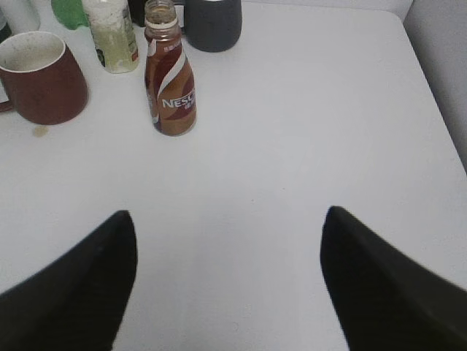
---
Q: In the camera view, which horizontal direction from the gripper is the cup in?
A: left
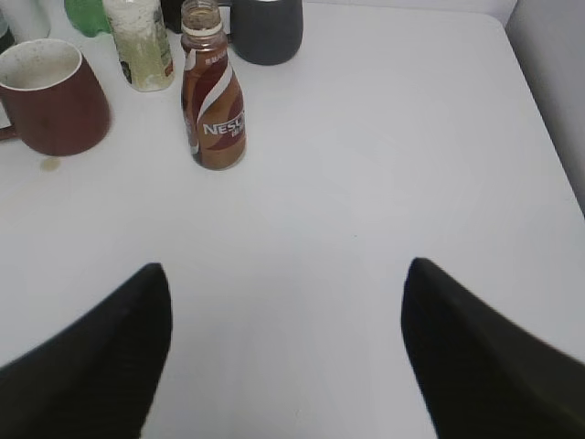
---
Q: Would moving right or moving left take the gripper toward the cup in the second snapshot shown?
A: left
